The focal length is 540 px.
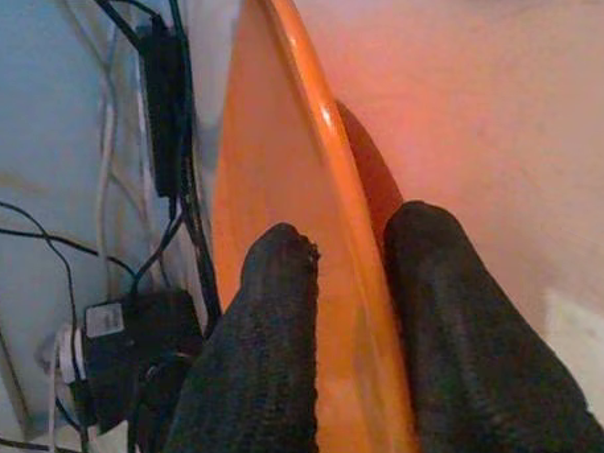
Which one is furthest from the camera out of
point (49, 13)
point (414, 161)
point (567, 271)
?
point (49, 13)

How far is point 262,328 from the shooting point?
7.0 cm

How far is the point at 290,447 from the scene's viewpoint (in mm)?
61

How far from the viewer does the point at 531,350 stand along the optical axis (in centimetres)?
6.6

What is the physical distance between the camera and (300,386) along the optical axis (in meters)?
0.065

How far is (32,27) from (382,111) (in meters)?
0.359

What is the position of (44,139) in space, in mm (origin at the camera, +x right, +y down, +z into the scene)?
(-216, -73, 451)

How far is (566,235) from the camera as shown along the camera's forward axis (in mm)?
93

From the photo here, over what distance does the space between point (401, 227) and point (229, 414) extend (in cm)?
4.5

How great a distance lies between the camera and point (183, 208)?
462 mm

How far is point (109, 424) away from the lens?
0.527 metres

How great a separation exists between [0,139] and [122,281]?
19.1 centimetres

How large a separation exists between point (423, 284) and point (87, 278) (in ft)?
1.757

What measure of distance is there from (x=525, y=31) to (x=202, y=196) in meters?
0.353

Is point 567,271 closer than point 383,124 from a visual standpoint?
Yes

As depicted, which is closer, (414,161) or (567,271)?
(567,271)

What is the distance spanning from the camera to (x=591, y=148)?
0.085 meters

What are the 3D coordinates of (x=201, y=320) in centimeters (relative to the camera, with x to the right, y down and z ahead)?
(-9.7, 9.1, 52.6)

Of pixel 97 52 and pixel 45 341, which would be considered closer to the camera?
pixel 97 52

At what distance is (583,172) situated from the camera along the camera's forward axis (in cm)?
8.7

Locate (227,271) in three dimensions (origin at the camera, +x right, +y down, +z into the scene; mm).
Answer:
(-41, 25, 298)

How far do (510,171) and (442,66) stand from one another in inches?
1.12

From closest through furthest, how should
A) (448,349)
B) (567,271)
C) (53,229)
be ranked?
(448,349) → (567,271) → (53,229)
